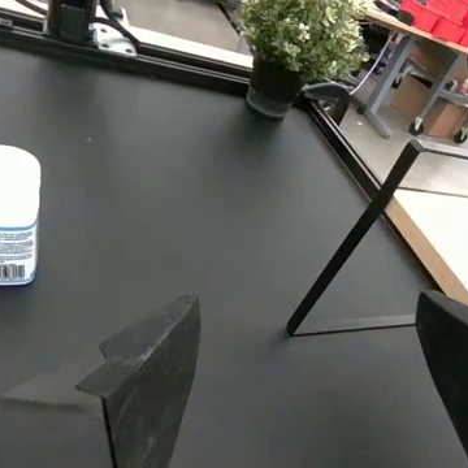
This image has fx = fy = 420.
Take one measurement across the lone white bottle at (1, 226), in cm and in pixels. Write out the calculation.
Actual size ≈ 9.2 cm
Endpoints: (1, 144), (1, 285)
Apparent size = 285 - 144 = 141 px
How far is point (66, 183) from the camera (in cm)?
37.3
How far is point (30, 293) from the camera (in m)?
0.285
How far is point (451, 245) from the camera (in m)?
0.233
